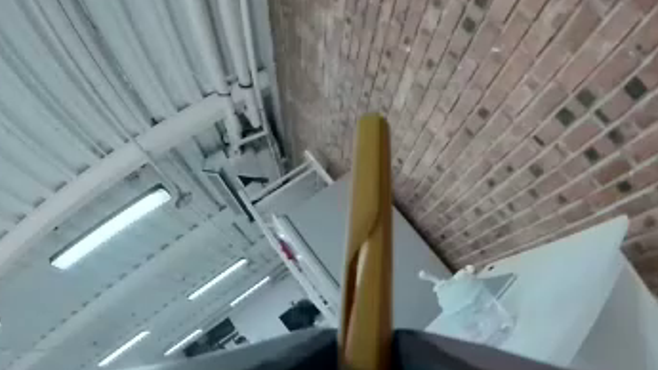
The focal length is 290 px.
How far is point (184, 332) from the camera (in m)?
3.921
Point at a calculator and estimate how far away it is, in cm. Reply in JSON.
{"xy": [365, 264], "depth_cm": 10.9}
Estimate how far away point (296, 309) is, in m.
4.088
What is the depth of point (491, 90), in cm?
79.6
